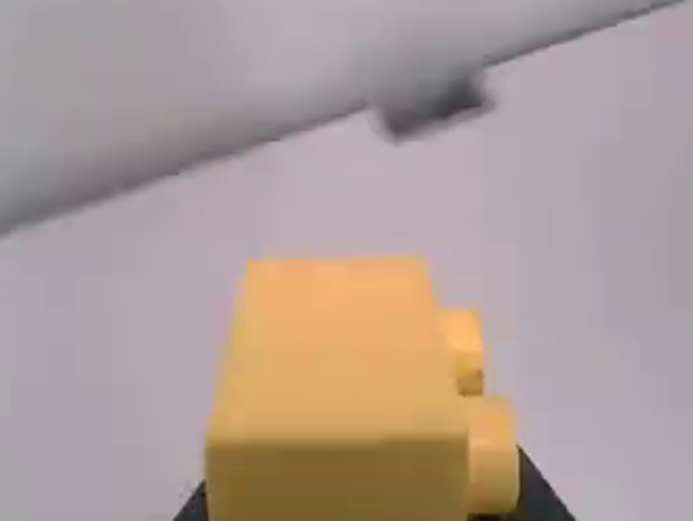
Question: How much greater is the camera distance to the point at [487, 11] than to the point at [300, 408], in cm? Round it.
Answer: Estimated 41 cm.

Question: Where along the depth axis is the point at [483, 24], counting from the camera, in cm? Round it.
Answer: 48 cm, roughly.

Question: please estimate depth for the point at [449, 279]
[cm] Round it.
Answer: Estimated at 40 cm.

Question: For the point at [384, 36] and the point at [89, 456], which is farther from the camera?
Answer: The point at [384, 36] is further away.

